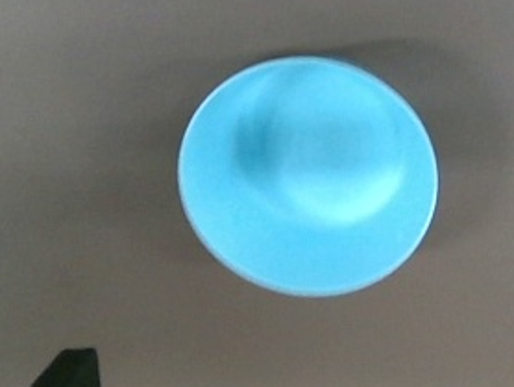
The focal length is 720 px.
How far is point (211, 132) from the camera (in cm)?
35.1
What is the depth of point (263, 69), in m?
0.346
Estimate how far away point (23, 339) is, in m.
0.430
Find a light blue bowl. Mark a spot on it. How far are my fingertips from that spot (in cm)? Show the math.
Where the fingertips would meet: at (312, 360), depth ≈ 16.4 cm
Light blue bowl: at (307, 162), depth ≈ 38.1 cm
Ahead = object depth - fingertip depth = 38.1 - 16.4 = 21.7 cm
Right of the fingertips ≈ -1.7 cm
Down from the fingertips ≈ -2.6 cm
Straight-line distance = sqrt(ahead^2 + right^2 + down^2) = sqrt(21.7^2 + (-1.7)^2 + (-2.6)^2) = 21.9 cm
